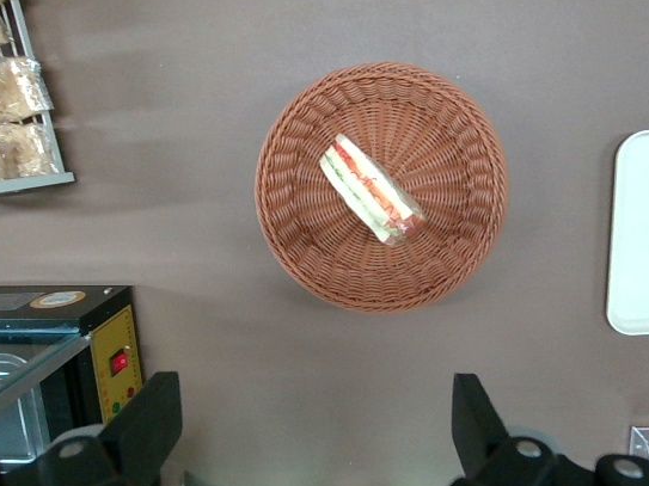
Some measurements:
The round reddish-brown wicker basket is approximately 29cm in width.
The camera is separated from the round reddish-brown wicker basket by 56cm.
